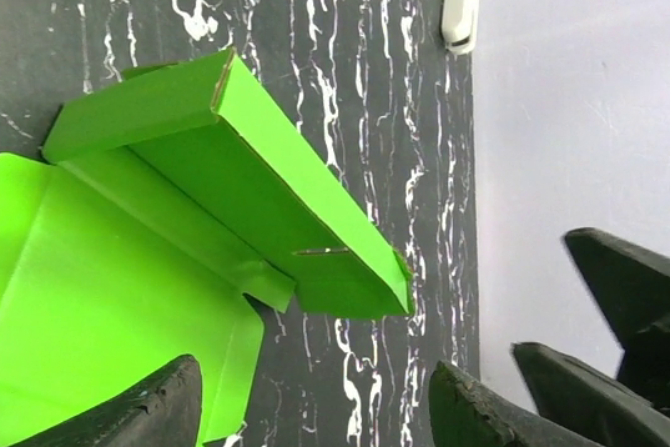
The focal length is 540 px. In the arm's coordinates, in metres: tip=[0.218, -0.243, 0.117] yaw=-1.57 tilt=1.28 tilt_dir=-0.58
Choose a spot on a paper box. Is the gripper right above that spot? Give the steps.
Paper box: pixel (114, 284)
Spot straight below the gripper: (72, 355)
Gap right in the image ≈ 0.018 m
Gap up in the image ≈ 0.028 m
Image right, in the arm's axes = (cos(yaw), sin(yaw)) = (cos(-1.57), sin(-1.57)) = (0.001, -1.000)
Image up, in the arm's axes = (-sin(yaw), cos(yaw)) = (1.000, 0.001)
Move = gap right × image right + gap up × image up = 0.018 × (0.001, -1.000) + 0.028 × (1.000, 0.001) = (0.028, -0.018) m
Goal = tip + move = (0.218, -0.243) + (0.028, -0.018) = (0.246, -0.261) m
Length of the move = √(0.028² + (-0.018)²) = 0.033 m
Lined up (within 0.02 m)? 0.033 ≥ 0.02, so no
